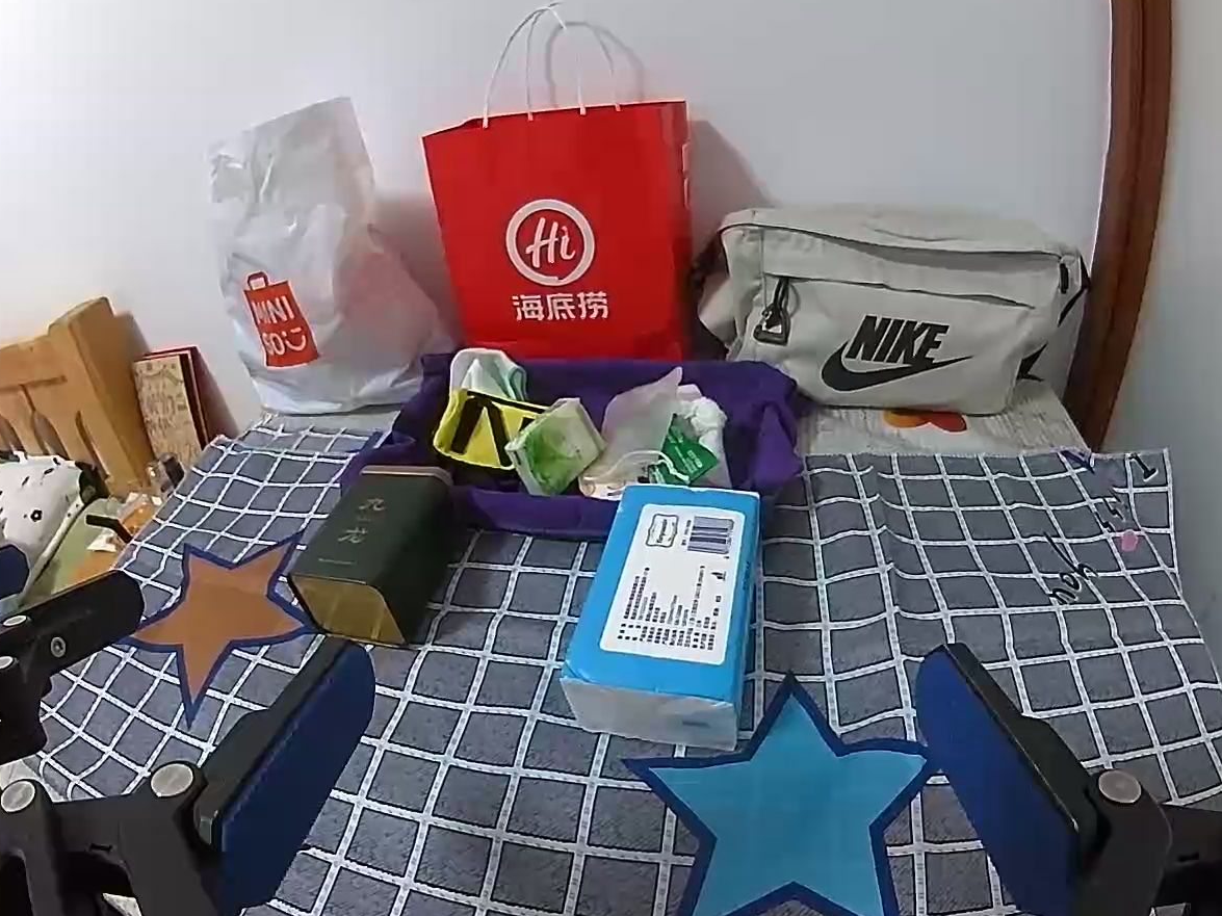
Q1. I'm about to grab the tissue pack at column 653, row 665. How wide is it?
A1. about 8.9 cm

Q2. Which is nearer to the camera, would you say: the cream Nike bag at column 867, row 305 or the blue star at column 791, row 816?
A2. the blue star

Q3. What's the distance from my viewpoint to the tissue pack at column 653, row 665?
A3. about 30.6 cm

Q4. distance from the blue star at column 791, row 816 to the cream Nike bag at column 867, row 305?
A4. about 42.2 cm

